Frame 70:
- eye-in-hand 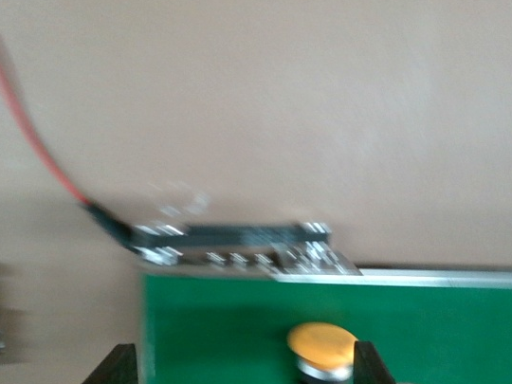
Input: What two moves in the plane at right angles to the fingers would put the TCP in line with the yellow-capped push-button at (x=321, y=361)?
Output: right: 0.040 m / down: 0.030 m
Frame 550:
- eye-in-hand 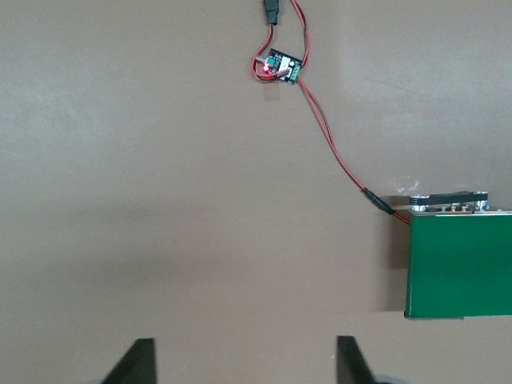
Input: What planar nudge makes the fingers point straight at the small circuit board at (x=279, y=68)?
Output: right: 0.022 m / up: 0.234 m
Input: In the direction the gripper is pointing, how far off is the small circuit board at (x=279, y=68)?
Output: 0.377 m
